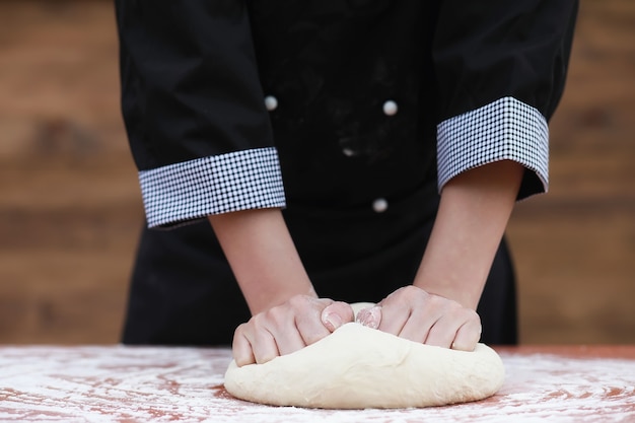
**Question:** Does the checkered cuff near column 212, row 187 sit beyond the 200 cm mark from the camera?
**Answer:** No

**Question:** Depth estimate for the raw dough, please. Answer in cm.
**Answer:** Approx. 100.1 cm

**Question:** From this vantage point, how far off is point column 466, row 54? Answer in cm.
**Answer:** Approx. 110.8 cm

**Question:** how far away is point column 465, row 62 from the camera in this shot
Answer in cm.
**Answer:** Approx. 110.5 cm

